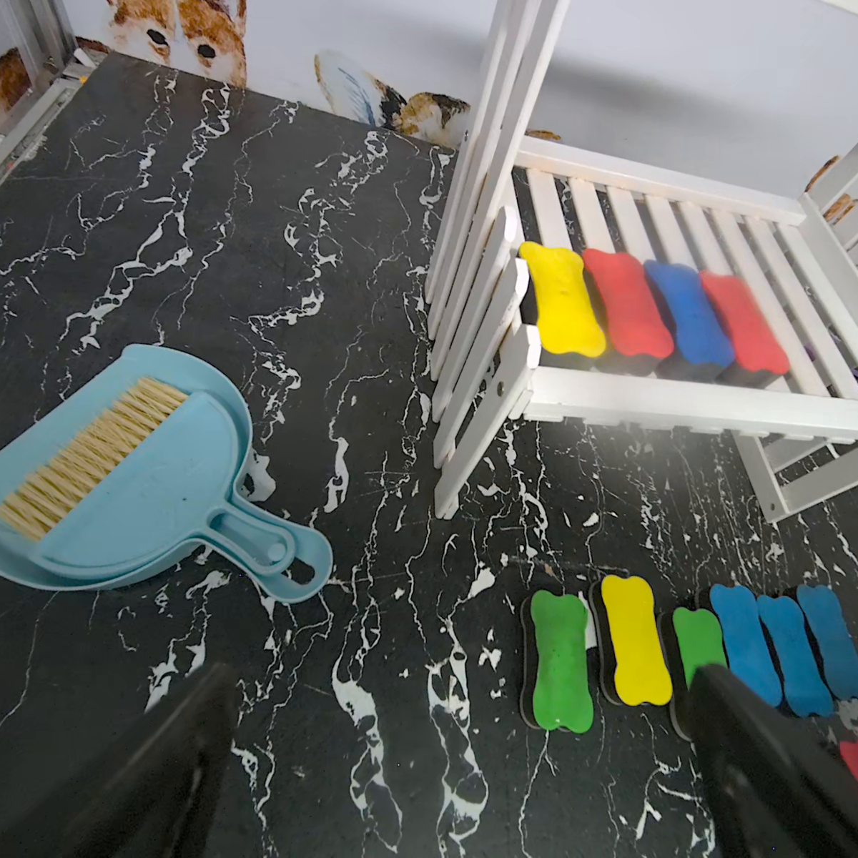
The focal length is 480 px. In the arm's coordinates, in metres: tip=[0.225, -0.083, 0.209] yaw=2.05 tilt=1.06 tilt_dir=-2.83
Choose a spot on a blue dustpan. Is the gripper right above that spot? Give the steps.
Blue dustpan: pixel (167, 505)
Where the gripper would land: (362, 726)
Offset right in the picture ≈ -0.122 m
Offset up in the picture ≈ 0.099 m
Picture right, in the arm's axes = (cos(yaw), sin(yaw)) = (cos(2.05), sin(2.05)) = (-0.461, 0.887)
Picture up, in the arm's axes = (-sin(yaw), cos(yaw)) = (-0.887, -0.461)
Move = offset right × picture right + offset up × picture up = -0.122 × (-0.461, 0.887) + 0.099 × (-0.887, -0.461) = (-0.032, -0.154) m
Goal = tip + move = (0.225, -0.083) + (-0.032, -0.154) = (0.193, -0.237) m
Distance to move = √((-0.032)² + (-0.154)²) = 0.157 m
Lined up (within 0.02 m)? 0.157 ≥ 0.02, so no
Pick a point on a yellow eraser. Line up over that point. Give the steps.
Yellow eraser: pixel (568, 326)
Where the gripper would land: (362, 726)
Offset right in the picture ≈ 0.067 m
Offset up in the picture ≈ 0.152 m
Picture right, in the arm's axes = (cos(yaw), sin(yaw)) = (cos(2.05), sin(2.05)) = (-0.461, 0.887)
Picture up, in the arm's axes = (-sin(yaw), cos(yaw)) = (-0.887, -0.461)
Move = offset right × picture right + offset up × picture up = 0.067 × (-0.461, 0.887) + 0.152 × (-0.887, -0.461) = (-0.166, -0.011) m
Goal = tip + move = (0.225, -0.083) + (-0.166, -0.011) = (0.059, -0.094) m
Distance to move = √((-0.166)² + (-0.011)²) = 0.166 m
Lined up to begin with (within 0.02 m)? 0.166 ≥ 0.02, so no
